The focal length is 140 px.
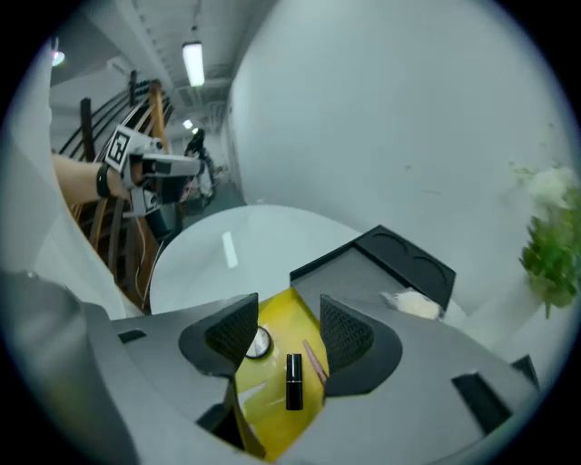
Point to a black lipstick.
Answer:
(294,380)

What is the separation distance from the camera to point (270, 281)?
26.9 cm

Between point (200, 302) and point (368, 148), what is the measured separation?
0.55m

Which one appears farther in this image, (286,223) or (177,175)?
(286,223)

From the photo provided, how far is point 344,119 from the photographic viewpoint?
0.35 m

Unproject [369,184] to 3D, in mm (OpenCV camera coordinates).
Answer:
(232, -130, 358)

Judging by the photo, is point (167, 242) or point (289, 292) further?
point (167, 242)

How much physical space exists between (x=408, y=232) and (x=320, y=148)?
0.43 meters

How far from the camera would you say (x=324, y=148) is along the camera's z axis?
0.47 metres

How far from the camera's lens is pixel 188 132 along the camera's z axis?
266.6 cm

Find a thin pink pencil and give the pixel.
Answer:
(315,361)

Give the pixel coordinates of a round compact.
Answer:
[259, 342]

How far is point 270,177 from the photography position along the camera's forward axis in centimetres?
104.8

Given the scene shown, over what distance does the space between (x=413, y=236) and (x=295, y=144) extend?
0.64m

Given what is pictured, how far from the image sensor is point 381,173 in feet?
1.03

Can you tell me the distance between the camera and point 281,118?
67.2cm

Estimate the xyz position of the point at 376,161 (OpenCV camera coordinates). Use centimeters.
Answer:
(23.4, -18.7, 31.7)

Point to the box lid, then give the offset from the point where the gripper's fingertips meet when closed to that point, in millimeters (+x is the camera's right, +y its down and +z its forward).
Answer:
(408, 259), offset (222, 2, 97)

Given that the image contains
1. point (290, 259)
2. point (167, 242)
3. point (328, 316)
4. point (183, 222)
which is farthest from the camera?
point (183, 222)

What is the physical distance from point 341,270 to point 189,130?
456.6 cm

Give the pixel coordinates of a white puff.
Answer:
(414, 303)

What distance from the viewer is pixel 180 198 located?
0.22 meters
